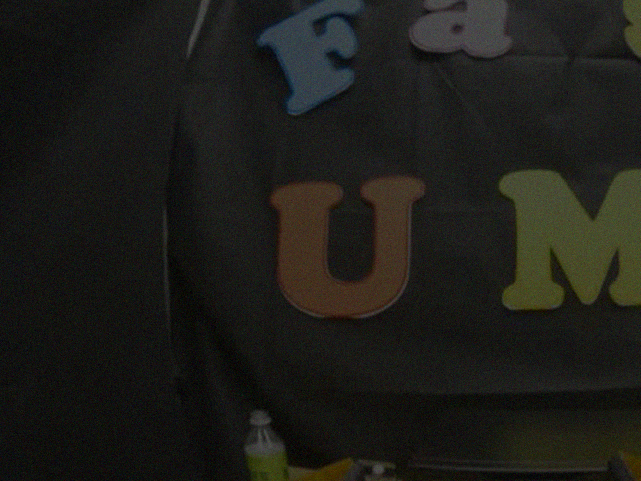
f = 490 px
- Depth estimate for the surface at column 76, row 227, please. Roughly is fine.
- roughly 35 inches
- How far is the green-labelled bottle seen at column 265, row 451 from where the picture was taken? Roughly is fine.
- roughly 25 inches
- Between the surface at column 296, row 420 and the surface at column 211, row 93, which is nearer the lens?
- the surface at column 296, row 420
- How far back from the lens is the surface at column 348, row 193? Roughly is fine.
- roughly 40 inches
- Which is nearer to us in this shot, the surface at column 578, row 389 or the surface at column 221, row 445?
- the surface at column 578, row 389
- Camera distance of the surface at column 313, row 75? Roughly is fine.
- roughly 44 inches
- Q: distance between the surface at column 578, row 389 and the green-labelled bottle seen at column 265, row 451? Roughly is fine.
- roughly 21 inches
